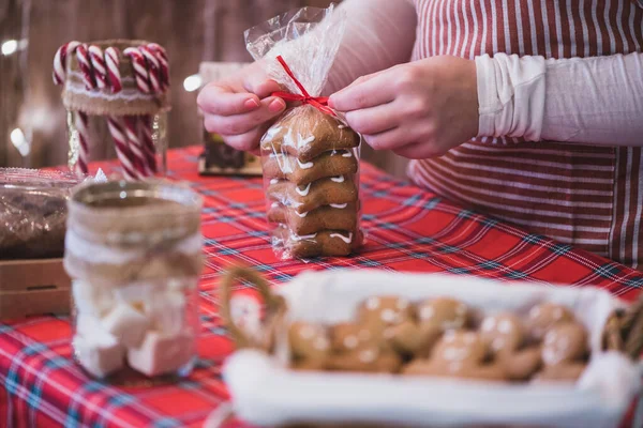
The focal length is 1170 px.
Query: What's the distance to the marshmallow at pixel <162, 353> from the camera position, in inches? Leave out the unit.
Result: 25.8
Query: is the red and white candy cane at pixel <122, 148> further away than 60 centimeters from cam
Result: Yes.
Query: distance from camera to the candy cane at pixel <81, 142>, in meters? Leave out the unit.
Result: 1.088
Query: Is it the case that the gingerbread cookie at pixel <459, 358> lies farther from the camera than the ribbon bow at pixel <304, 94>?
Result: No.
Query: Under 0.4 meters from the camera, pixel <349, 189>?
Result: No.
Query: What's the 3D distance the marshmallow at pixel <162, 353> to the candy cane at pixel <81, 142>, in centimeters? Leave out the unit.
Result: 47.6
